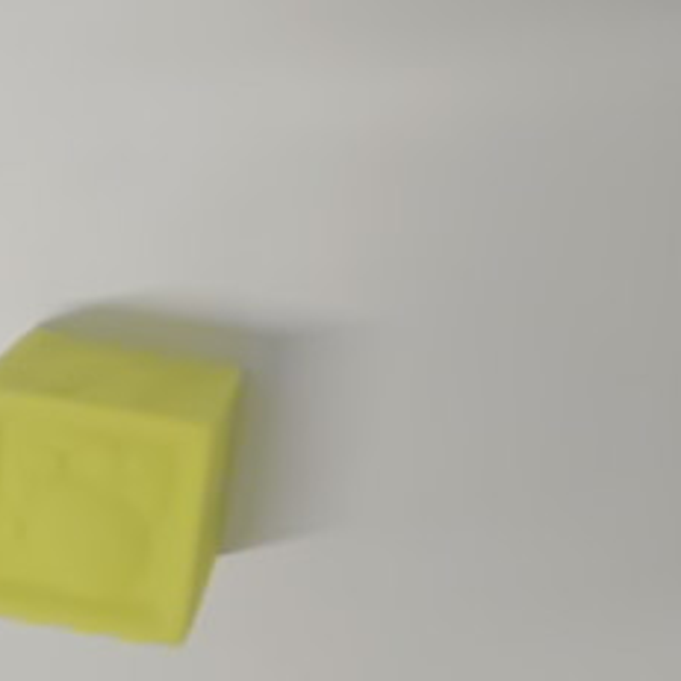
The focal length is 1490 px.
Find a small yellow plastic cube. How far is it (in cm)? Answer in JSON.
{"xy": [92, 487], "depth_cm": 33.1}
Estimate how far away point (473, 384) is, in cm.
37.4
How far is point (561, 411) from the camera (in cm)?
37.5
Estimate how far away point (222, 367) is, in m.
0.371
